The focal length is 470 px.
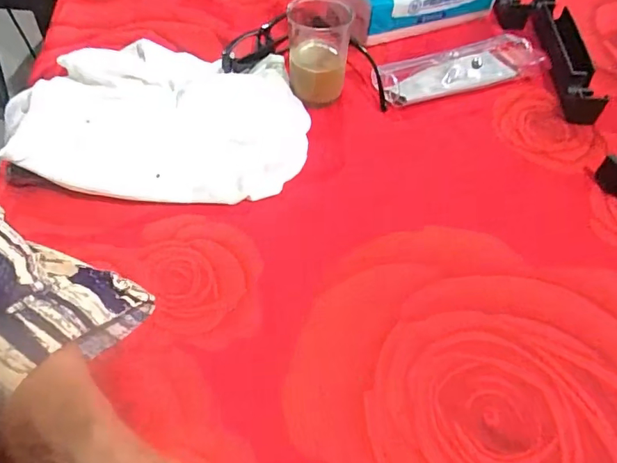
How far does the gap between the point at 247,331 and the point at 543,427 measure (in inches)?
7.19

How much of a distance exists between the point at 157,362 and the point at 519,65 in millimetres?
412

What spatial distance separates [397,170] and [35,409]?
28.7 cm

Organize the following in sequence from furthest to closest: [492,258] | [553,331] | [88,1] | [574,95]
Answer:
[88,1]
[574,95]
[492,258]
[553,331]

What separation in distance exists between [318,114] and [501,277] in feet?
0.682

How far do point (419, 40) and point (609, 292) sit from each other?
0.316m

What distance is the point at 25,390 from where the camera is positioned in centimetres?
22.9

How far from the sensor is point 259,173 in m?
0.358

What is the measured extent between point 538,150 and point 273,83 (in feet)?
0.761

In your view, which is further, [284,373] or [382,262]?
[382,262]

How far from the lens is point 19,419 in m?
0.225

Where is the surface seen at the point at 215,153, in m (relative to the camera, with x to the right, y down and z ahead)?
(-0.070, -0.059, 0.358)

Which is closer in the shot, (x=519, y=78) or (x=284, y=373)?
(x=284, y=373)

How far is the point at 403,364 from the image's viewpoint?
29.2cm

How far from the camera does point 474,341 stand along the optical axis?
0.299 metres

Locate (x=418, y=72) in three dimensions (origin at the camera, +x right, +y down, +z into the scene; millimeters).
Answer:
(103, -149, 438)

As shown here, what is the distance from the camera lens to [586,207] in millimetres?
360

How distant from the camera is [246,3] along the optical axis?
531 millimetres

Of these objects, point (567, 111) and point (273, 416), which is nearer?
point (273, 416)

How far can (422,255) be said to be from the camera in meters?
0.335

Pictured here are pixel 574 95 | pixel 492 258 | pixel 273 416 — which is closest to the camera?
pixel 273 416

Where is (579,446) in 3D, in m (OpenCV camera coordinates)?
(0.151, 0.120, 0.264)

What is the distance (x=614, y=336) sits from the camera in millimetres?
301
